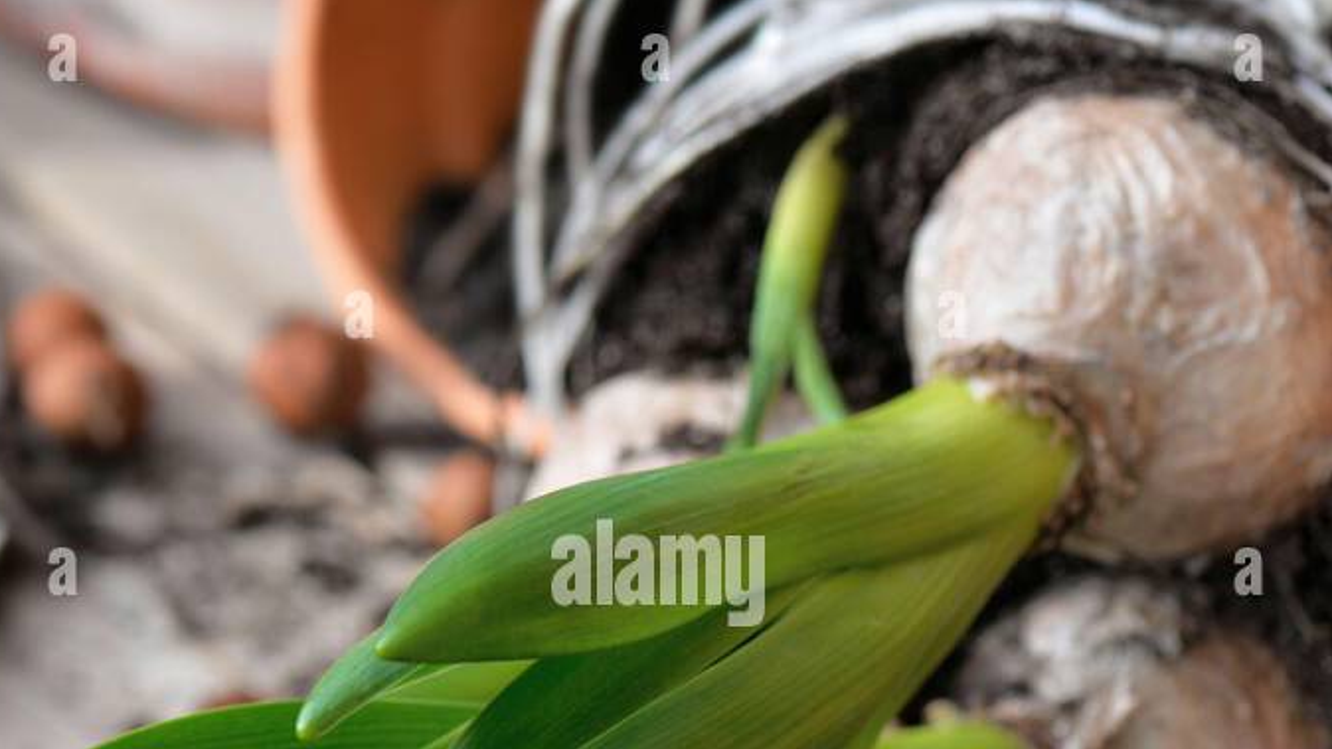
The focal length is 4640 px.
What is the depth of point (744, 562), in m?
0.526
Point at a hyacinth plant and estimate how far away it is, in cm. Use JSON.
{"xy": [746, 653], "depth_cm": 52.2}
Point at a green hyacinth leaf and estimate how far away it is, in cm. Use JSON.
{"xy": [738, 500], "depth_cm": 52.7}
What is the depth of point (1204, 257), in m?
0.583
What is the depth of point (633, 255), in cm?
64.6
